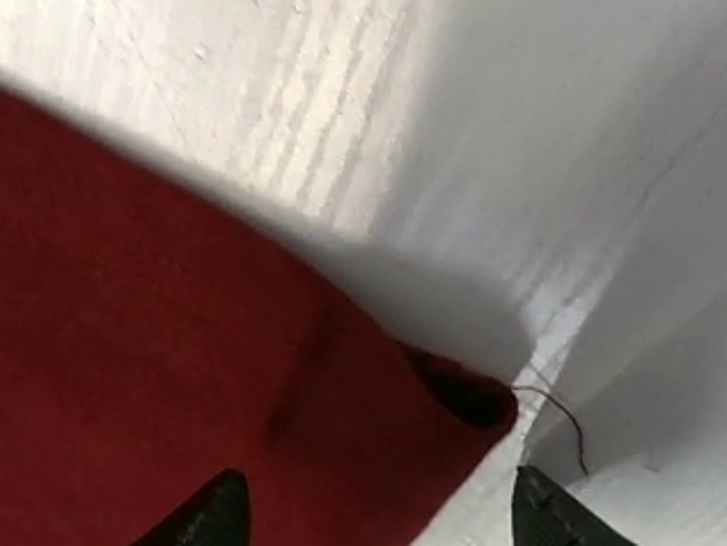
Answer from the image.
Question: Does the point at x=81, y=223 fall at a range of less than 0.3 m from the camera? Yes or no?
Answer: Yes.

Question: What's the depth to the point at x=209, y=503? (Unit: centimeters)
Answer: Approximately 13.0 cm.

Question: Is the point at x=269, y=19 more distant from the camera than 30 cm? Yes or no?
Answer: No.

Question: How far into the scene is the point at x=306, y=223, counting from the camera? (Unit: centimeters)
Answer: Approximately 13.0 cm.

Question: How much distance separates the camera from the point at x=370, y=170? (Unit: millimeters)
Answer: Approximately 122 mm.

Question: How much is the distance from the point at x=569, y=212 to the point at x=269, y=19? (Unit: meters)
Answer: Approximately 0.044 m.

